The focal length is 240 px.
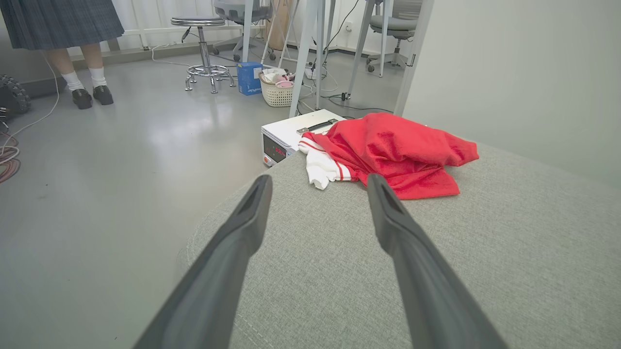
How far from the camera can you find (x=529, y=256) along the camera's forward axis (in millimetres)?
230

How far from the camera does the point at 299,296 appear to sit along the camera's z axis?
214 millimetres

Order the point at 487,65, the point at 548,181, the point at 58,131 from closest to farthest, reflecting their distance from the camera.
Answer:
the point at 548,181
the point at 487,65
the point at 58,131

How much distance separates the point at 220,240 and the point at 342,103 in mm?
1633

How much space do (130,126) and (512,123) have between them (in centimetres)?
168.6

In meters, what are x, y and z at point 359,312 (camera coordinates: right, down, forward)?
(0.043, 0.125, 0.200)

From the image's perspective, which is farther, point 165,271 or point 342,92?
point 342,92

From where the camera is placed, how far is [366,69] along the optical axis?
2.47 meters

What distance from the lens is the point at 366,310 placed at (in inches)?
7.92

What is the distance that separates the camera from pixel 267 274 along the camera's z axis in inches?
9.12

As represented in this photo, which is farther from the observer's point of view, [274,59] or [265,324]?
[274,59]

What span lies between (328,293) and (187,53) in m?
3.13

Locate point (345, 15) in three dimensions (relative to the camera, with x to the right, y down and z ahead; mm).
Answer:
(423, -1744, 2676)

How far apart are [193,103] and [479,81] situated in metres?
1.59

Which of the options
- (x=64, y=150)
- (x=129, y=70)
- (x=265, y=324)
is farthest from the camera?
(x=129, y=70)

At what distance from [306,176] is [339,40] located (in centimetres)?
314.9

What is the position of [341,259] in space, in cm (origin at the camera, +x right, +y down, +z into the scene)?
(3.3, 9.3, 23.6)

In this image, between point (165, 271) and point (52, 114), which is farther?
point (52, 114)

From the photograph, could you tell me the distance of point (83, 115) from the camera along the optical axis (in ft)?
4.63

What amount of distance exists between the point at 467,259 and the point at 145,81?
2.41 m

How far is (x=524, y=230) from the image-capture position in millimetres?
256

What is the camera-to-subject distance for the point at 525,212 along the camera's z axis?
0.915 ft

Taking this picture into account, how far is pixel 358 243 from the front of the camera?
0.25m
